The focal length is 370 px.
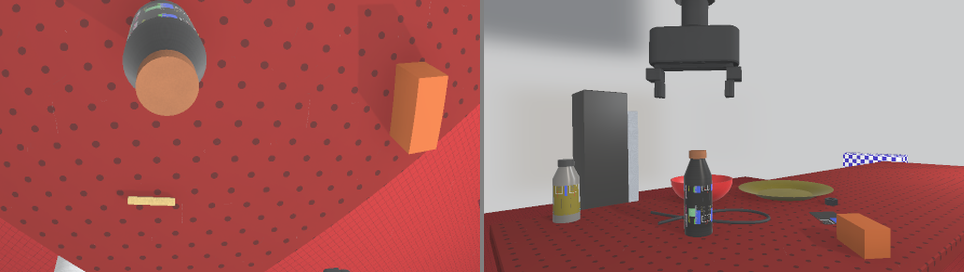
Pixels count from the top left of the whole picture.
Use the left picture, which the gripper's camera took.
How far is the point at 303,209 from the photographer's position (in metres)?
0.42

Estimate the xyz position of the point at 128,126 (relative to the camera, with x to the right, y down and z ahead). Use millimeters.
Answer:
(-101, -10, 329)

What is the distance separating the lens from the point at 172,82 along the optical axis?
17.3 cm

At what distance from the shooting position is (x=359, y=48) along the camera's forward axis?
1.114 ft

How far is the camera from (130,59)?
0.637ft

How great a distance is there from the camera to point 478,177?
171.7 cm

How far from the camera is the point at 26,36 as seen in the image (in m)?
0.27

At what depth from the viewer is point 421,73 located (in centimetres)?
33.1

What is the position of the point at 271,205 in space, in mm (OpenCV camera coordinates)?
(36, 75, 406)

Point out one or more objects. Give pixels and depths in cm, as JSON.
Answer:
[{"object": "block", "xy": [417, 107], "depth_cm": 33.4}, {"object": "bottle", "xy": [166, 67], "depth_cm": 16.9}]

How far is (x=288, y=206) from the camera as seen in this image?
16.22 inches
